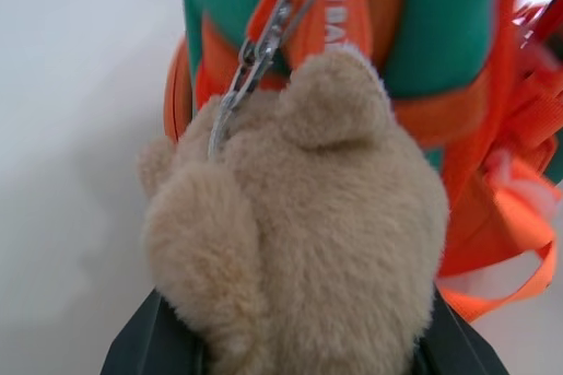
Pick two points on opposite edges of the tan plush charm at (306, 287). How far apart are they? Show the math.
Physical span ≈ 4.5 cm
Opposite edges: (200, 335), (446, 226)
Span in pixels = √((446 − 200)² + (335 − 226)²) = 269 px
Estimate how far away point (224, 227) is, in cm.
6.6
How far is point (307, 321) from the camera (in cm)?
6.2
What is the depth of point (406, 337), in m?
0.065
